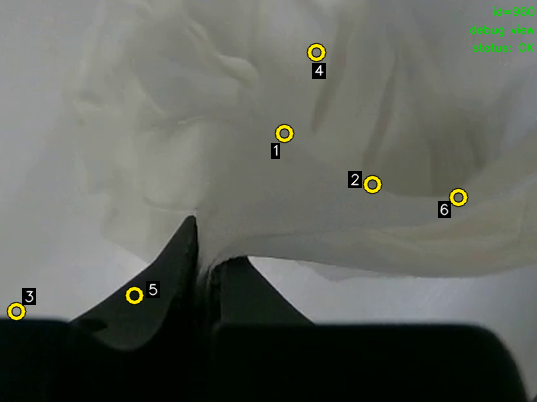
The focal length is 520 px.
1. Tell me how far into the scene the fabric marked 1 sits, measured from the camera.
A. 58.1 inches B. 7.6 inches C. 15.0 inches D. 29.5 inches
C.
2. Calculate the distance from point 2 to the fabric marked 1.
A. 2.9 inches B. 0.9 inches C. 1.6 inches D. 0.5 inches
A.
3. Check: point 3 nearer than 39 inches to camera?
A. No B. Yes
B.
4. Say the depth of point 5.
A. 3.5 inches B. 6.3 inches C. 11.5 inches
A.
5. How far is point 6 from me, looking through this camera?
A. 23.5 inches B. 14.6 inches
B.
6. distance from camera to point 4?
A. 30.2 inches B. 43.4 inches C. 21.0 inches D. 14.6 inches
D.
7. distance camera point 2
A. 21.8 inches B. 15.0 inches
B.
